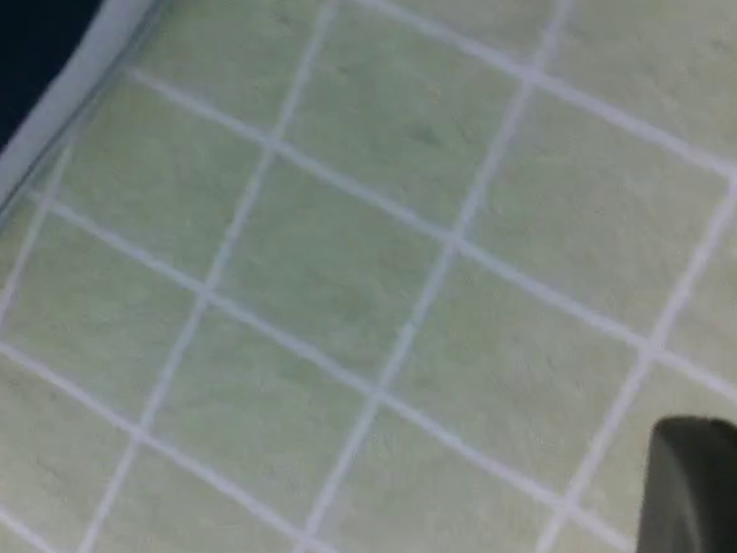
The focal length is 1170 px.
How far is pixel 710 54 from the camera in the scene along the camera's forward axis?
0.255m

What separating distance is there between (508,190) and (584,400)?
0.164 ft

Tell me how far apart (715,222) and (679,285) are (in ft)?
0.051

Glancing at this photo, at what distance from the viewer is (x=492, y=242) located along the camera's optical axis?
0.882ft

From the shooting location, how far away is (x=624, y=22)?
258mm

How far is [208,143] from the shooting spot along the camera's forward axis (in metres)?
0.284

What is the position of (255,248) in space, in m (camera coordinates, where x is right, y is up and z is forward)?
(-0.027, 0.007, 0.283)

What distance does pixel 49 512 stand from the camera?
0.303 meters

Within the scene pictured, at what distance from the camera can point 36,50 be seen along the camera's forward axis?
0.267 m

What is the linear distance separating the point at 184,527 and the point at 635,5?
0.539 feet

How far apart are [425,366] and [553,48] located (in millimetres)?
78

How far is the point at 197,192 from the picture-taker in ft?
0.938

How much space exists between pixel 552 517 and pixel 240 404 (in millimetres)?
78

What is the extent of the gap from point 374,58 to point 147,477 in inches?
4.69

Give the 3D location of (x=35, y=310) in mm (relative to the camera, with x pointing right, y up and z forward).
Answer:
(-86, -9, 299)

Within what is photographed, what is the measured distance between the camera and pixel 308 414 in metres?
0.283

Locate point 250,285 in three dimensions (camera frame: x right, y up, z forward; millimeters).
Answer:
(-29, -2, 284)

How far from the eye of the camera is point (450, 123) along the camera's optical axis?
26.9cm
